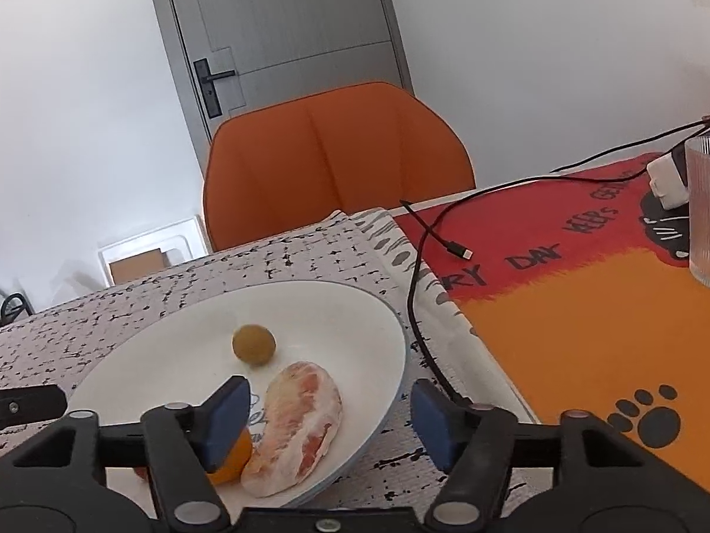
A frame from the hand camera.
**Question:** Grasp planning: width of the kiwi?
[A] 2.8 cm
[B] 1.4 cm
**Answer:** A

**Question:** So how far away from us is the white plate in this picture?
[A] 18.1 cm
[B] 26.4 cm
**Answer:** B

